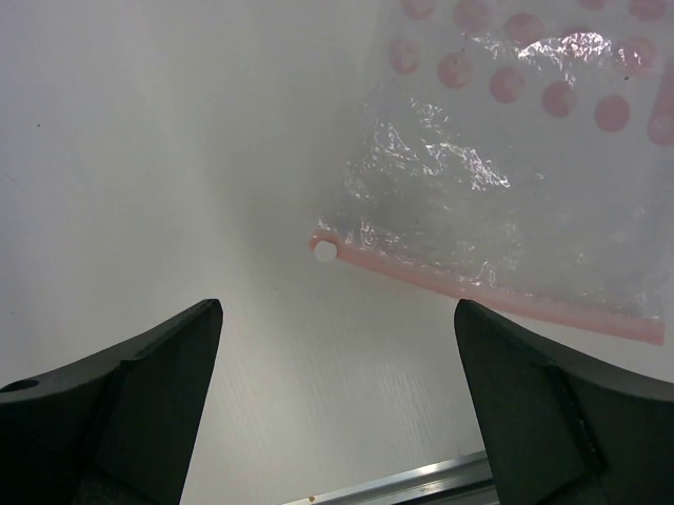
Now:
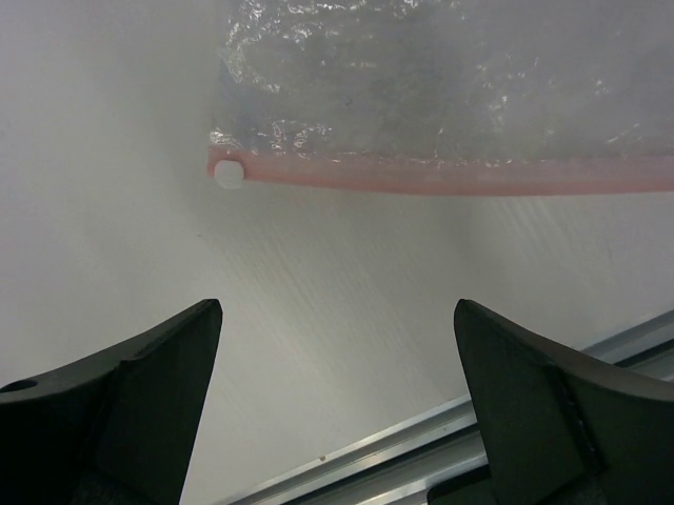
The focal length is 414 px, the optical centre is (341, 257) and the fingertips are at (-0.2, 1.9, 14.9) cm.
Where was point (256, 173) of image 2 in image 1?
[345, 255]
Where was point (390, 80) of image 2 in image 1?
[453, 221]
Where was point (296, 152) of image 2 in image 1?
[379, 249]
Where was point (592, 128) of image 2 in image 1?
[573, 283]
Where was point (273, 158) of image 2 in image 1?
[361, 249]
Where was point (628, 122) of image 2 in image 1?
[595, 285]
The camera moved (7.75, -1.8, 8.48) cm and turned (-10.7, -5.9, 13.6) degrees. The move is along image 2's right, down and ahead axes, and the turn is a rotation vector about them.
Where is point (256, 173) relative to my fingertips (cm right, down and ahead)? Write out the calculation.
In image 1: (345, 255)
Lens distortion: small
Corrected for the turn = (345, 255) rotated by (10.7, 5.9, -13.6) degrees = (378, 171)
Parallax in x = 378 - 256 = 122 px
Pixels from centre = 378 - 341 = 37 px
Depth = (focal length · move right - pixels from centre · move ahead) / parallax = (414 · 7.75 - 37 · 8.48) / 122 = (3208.5 - 313.76) / 122 = 2894.74 / 122 = 23.7 cm
Right of the camera = (x - centre x) · depth / focal length = (256 - 341) · 23.7 / 414 = -4.9 cm
Down from the camera = (y - centre y) · depth / focal length = (173 - 257) · 23.7 / 414 = -4.8 cm
Offset = (right, down, depth) - fingertips = (-4.9, -4.8, 23.7) - (-0.2, 1.9, 14.9) = (-4.7, -6.7, 8.8) cm
If I closed now, would that point be between the fingertips? no
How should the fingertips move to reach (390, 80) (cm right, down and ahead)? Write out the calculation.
In image 1: (453, 221)
Lens distortion: small
Corrected for the turn = (453, 221) rotated by (10.7, 5.9, -13.6) degrees = (483, 106)
Parallax in x = 483 - 390 = 93 px
Pixels from centre = 483 - 341 = 142 px
Depth = (focal length · move right - pixels from centre · move ahead) / parallax = (414 · 7.75 - 142 · 8.48) / 93 = (3208.5 - 1204.16) / 93 = 2004.34 / 93 = 21.6 cm
Right of the camera = (x - centre x) · depth / focal length = (390 - 341) · 21.6 / 414 = 2.6 cm
Down from the camera = (y - centre y) · depth / focal length = (80 - 257) · 21.6 / 414 = -9.2 cm
Offset = (right, down, depth) - fingertips = (2.6, -9.2, 21.6) - (-0.2, 1.9, 14.9) = (2.8, -11.1, 6.7) cm
If I closed now, would that point be between the fingertips? no
